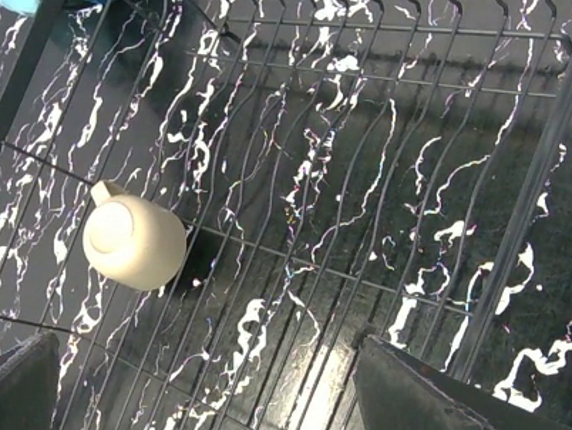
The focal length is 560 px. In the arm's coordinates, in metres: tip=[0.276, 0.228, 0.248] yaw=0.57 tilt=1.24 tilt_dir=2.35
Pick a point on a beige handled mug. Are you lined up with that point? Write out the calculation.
Beige handled mug: at (135, 242)
Spot straight below the gripper: (406, 407)
Gap right in the picture ≈ -0.147 m
Gap up in the picture ≈ 0.112 m
Picture right, in the arm's axes = (cos(yaw), sin(yaw)) = (cos(0.57), sin(0.57)) = (0.842, 0.540)
Picture up, in the arm's axes = (-sin(yaw), cos(yaw)) = (-0.540, 0.842)
Move = gap right × picture right + gap up × picture up = -0.147 × (0.842, 0.540) + 0.112 × (-0.540, 0.842) = (-0.184, 0.015) m
Goal = tip + move = (0.276, 0.228) + (-0.184, 0.015) = (0.092, 0.243) m
Distance to move = √((-0.184)² + 0.015²) = 0.185 m
Lined up (within 0.02 m)? 0.185 ≥ 0.02, so no
